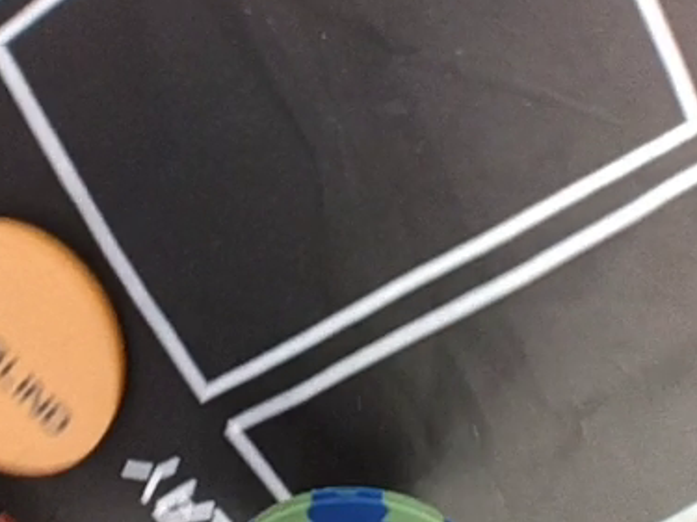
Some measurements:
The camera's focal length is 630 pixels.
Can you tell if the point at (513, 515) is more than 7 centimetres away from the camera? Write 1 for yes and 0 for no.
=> 1
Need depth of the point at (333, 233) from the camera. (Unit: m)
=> Maybe 0.098 metres.
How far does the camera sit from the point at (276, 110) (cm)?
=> It's roughly 9.3 centimetres from the lens.
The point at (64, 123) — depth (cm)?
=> Looks like 9.4 centimetres.
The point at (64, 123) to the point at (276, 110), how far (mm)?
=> I get 35 millimetres.
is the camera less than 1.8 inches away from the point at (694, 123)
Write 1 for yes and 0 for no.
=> 0
